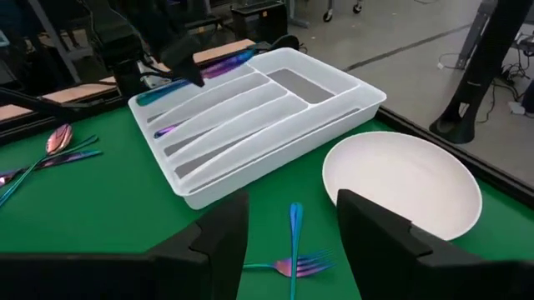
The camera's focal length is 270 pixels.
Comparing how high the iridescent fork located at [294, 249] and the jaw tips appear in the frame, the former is lower.
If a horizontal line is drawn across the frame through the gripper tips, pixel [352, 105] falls above it.
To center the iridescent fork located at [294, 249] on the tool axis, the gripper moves 0.02 m right and 0.16 m down.
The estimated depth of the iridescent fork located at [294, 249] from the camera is 0.32 m.
